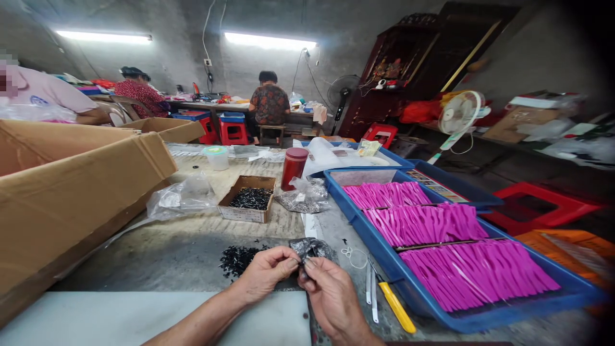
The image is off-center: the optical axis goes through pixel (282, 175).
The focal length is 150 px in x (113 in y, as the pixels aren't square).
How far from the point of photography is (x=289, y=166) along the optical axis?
1.380 ft

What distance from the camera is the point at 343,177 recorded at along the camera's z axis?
0.53 m

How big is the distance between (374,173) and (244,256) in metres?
0.53

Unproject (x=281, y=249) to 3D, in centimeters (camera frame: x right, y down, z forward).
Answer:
(-0.2, 15.7, 23.8)

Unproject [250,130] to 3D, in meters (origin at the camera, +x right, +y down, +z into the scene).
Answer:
(-0.554, -0.979, 2.505)

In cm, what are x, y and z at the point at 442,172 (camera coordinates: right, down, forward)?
(98.6, -2.1, 92.2)

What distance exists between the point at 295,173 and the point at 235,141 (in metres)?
2.14

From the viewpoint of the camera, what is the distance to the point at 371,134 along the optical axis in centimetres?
219.6

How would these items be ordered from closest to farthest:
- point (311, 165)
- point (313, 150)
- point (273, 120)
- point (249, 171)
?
point (311, 165), point (249, 171), point (313, 150), point (273, 120)

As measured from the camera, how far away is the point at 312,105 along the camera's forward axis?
2.03m

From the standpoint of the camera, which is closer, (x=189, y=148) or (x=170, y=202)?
(x=170, y=202)

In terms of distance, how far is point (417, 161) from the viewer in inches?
36.54

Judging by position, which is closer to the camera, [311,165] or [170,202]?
[170,202]

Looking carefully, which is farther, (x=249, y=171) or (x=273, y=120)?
(x=273, y=120)

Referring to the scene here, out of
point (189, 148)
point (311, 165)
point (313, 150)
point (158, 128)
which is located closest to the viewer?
point (311, 165)

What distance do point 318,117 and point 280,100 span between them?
673 mm

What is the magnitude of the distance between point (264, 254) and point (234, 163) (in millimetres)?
513

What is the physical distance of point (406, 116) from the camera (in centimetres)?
193.7

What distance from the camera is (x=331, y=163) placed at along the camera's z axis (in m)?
0.57

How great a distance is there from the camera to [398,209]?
1.085ft

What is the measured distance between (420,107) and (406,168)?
77.38 inches

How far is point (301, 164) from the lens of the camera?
41.8 cm

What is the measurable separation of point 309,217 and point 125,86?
2429 millimetres
